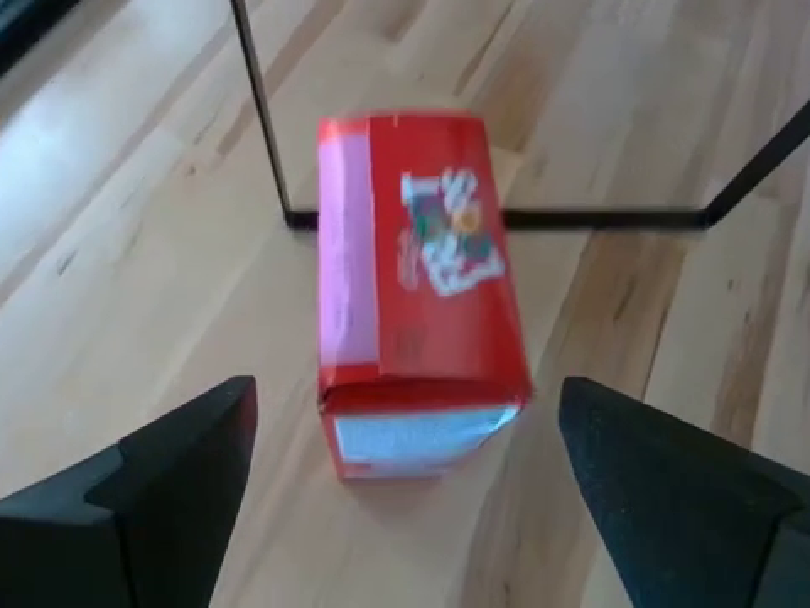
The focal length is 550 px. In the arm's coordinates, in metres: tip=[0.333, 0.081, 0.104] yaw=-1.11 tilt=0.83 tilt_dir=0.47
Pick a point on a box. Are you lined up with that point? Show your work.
Box: pixel (424, 379)
Where the gripper would land, going straight down: (417, 404)
Offset right in the image ≈ 0.000 m
Offset up in the image ≈ 0.003 m
Image right, in the arm's axes = (cos(yaw), sin(yaw)) = (cos(-1.11), sin(-1.11)) = (0.445, -0.896)
Image up, in the arm's axes = (-sin(yaw), cos(yaw)) = (0.896, 0.445)
Move = offset right · image right + offset up · image up = 0.000 · (0.445, -0.896) + 0.003 · (0.896, 0.445) = (0.003, 0.001) m
New position = tip + move = (0.333, 0.081) + (0.003, 0.001) = (0.336, 0.082) m
Distance to move = √(0.003² + 0.001²) = 0.003 m
Lined up (within 0.02 m)? 0.003 < 0.02, so yes
